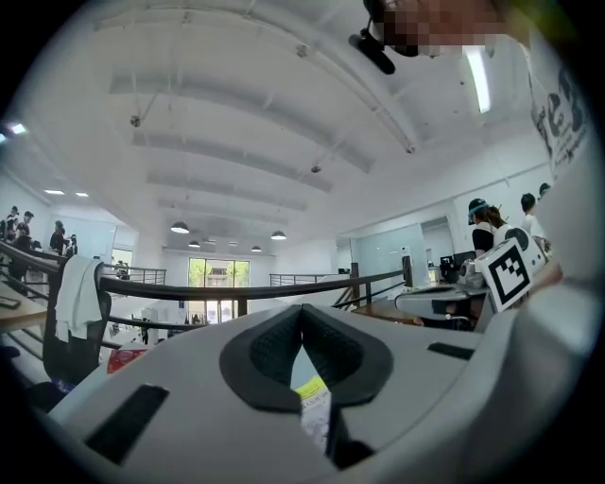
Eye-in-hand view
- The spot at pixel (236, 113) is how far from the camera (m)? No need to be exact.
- The camera is 2.06 metres from the spot at pixel (236, 113).
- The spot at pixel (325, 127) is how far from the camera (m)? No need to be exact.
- The camera is 2.45 metres from the spot at pixel (325, 127).
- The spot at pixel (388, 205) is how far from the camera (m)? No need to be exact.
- The camera is 3.27 metres from the spot at pixel (388, 205).
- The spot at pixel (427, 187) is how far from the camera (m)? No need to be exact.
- The camera is 2.47 metres from the spot at pixel (427, 187).
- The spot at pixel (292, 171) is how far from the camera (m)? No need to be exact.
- The camera is 3.95 metres from the spot at pixel (292, 171).
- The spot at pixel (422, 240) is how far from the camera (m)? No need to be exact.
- The camera is 3.90 metres from the spot at pixel (422, 240).
